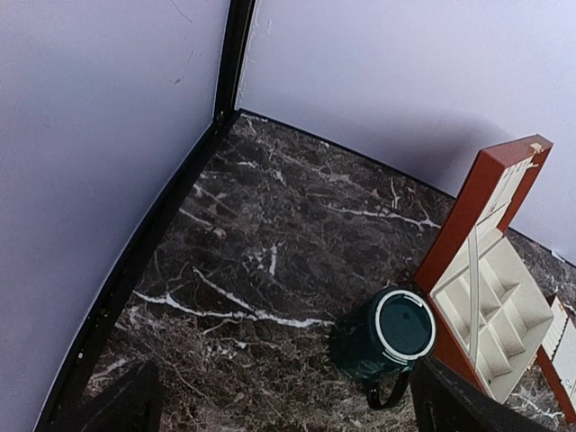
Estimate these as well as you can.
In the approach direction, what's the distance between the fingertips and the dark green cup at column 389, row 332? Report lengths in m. 0.125 metres.
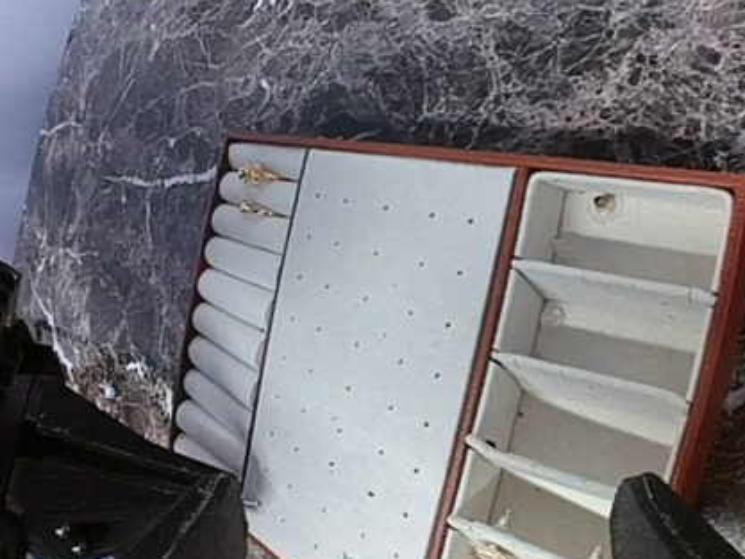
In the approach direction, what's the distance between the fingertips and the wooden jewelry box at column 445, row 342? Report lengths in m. 0.069 metres.
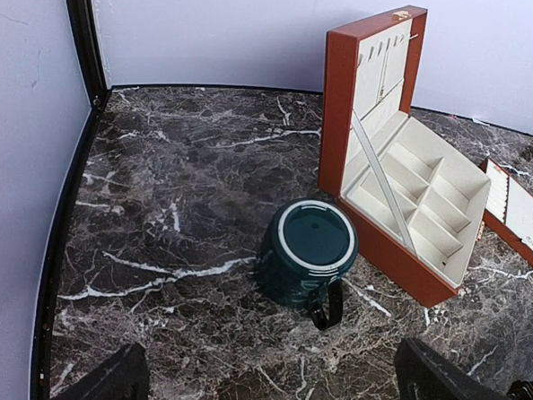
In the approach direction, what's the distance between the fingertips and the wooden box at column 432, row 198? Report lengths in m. 0.300 metres.
